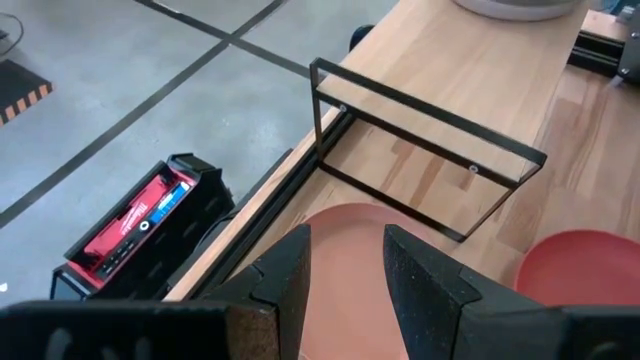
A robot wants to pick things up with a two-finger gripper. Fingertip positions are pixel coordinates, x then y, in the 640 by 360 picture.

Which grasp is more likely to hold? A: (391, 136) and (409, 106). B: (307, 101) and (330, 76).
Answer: A

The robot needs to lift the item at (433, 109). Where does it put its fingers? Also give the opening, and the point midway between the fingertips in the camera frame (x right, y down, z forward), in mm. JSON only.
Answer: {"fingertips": [[400, 135], [415, 113]], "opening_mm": 29, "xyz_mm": [75, -50, 280]}

